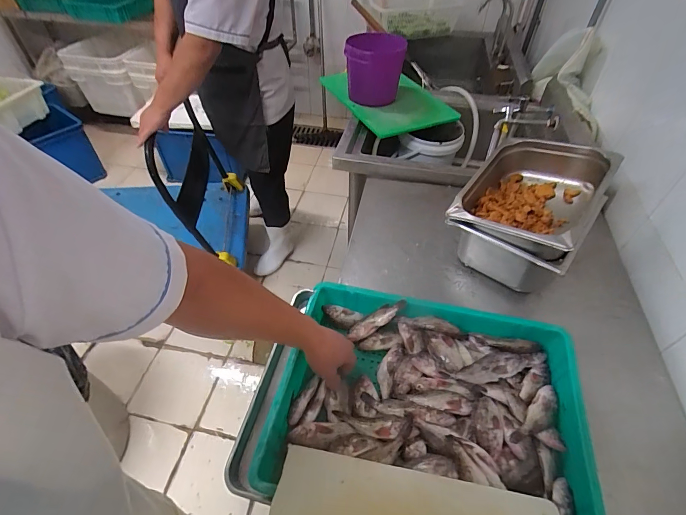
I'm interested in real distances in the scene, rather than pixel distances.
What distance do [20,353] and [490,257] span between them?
82.9 cm

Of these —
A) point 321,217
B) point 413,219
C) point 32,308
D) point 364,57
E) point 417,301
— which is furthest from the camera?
point 321,217

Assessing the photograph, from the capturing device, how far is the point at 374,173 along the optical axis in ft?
3.995

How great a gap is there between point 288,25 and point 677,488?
2.776 metres

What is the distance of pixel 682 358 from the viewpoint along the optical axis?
72.7 centimetres

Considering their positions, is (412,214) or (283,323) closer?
(283,323)

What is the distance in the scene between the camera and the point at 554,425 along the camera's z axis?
24.37 inches

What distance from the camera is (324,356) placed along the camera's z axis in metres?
0.600

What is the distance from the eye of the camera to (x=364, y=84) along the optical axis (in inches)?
53.69

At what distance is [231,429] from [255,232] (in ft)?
3.804

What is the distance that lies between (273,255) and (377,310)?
1.224 meters

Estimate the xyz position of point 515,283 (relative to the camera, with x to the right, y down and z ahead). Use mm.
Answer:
(408, 61, 852)

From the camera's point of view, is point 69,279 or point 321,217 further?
point 321,217

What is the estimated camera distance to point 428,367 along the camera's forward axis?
694mm

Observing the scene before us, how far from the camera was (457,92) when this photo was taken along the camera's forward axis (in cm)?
166.1

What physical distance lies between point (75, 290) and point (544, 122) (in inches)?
61.83

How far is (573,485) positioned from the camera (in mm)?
562

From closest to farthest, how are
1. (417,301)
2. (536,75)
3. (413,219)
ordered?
(417,301) < (413,219) < (536,75)

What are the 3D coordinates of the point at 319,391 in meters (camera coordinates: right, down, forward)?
(-0.043, 0.250, 0.668)

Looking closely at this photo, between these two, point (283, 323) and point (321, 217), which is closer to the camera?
point (283, 323)

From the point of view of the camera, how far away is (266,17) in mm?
1094

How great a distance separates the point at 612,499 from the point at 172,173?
8.155ft

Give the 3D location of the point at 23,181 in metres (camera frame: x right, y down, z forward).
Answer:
(-0.182, -0.043, 0.205)
